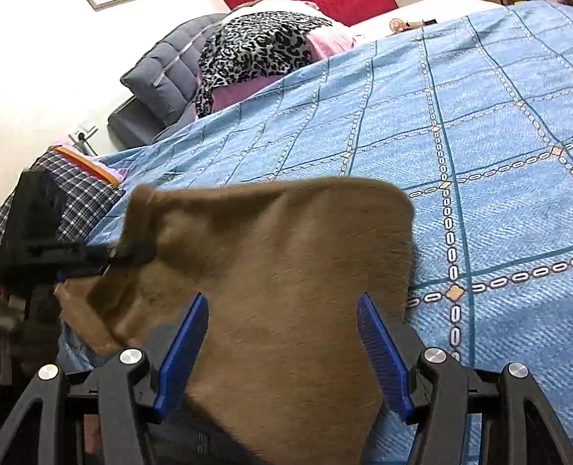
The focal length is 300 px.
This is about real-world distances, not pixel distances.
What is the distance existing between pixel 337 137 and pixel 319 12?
6.721 ft

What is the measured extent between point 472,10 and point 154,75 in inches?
74.52

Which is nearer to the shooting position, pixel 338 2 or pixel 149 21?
pixel 149 21

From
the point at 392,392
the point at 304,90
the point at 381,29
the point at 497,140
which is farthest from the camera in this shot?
the point at 381,29

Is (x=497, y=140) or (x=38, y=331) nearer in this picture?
(x=38, y=331)

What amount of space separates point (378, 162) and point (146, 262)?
11.51 inches

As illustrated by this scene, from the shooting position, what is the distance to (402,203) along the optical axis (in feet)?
0.668

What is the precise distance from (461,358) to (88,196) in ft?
3.395

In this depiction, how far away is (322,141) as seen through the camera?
0.480 meters

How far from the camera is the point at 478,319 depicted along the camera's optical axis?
0.532 ft

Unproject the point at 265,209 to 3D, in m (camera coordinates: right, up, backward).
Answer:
(-0.017, 0.018, -0.236)

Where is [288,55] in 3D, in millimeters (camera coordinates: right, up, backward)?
(12, 707, -1057)

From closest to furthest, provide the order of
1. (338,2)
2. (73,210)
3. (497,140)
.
(497,140)
(73,210)
(338,2)

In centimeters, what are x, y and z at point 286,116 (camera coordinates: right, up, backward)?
(0.1, 26.7, -65.6)

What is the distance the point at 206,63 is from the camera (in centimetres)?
151.3

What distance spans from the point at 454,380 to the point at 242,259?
0.612 feet

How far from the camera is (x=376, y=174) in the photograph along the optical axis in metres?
0.346

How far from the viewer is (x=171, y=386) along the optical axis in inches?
2.91

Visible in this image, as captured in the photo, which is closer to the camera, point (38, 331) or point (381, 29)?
point (38, 331)

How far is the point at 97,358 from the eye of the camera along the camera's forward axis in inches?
13.98

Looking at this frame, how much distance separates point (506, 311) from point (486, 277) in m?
0.031

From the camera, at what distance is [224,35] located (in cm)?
132.1

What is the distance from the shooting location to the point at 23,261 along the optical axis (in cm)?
17.7
